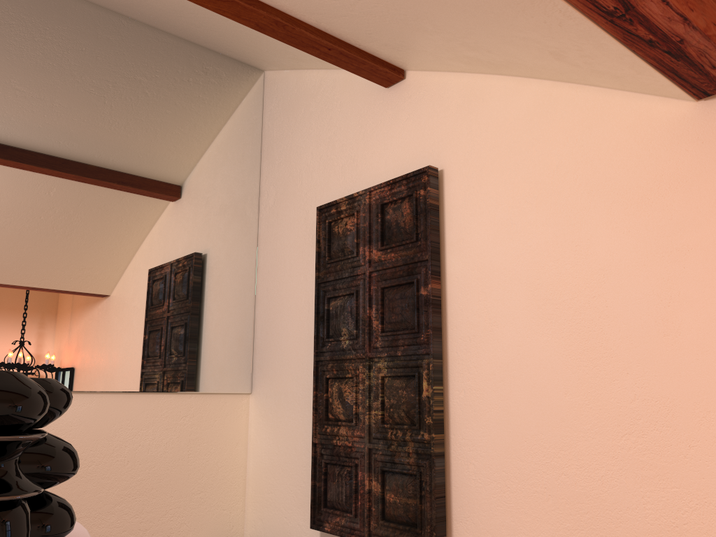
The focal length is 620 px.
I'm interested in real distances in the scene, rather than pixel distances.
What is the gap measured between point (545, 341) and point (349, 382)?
0.80 meters

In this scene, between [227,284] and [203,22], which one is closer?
[203,22]

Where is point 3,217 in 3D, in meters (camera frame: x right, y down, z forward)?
(-1.33, -0.28, 2.33)

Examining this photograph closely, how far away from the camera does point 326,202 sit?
2.67 m

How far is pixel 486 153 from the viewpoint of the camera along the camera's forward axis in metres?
2.03

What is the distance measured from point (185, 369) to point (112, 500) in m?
0.59

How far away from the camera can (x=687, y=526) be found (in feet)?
4.71

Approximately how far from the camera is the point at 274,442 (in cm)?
273

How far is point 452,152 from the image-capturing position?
2.15 metres

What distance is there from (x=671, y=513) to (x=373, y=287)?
46.6 inches

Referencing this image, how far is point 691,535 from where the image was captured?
1427 mm

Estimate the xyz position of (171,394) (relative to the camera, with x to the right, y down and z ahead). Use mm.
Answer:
(-804, 437, 2672)

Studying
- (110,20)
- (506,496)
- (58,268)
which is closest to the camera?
(506,496)

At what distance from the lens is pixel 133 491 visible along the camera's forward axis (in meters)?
2.52

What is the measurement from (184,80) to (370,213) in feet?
4.20

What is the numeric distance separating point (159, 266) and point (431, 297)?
130cm

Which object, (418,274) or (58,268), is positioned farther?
(58,268)

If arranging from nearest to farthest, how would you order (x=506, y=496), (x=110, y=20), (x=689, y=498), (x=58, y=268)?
1. (x=689, y=498)
2. (x=506, y=496)
3. (x=58, y=268)
4. (x=110, y=20)

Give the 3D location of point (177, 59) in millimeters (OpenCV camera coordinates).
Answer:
(-861, -1112, 2950)

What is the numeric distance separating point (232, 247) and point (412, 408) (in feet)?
4.39

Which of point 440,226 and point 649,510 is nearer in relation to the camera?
point 649,510

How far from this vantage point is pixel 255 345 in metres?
2.95

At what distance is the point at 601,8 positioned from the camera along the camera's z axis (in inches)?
46.4
